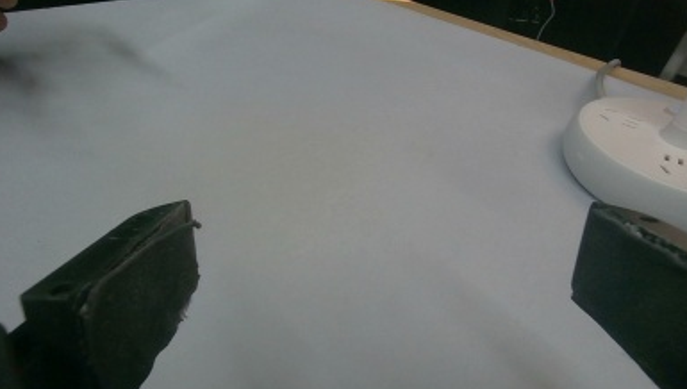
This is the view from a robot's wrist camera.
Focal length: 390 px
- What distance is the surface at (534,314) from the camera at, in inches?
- About 6.7 in
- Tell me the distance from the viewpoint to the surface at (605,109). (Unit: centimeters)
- About 25.7 cm
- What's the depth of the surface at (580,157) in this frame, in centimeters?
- About 23.5 cm
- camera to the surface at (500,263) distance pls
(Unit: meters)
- About 0.192 m
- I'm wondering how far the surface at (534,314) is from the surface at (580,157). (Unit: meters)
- About 0.116 m
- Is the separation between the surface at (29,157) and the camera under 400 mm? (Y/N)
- Y
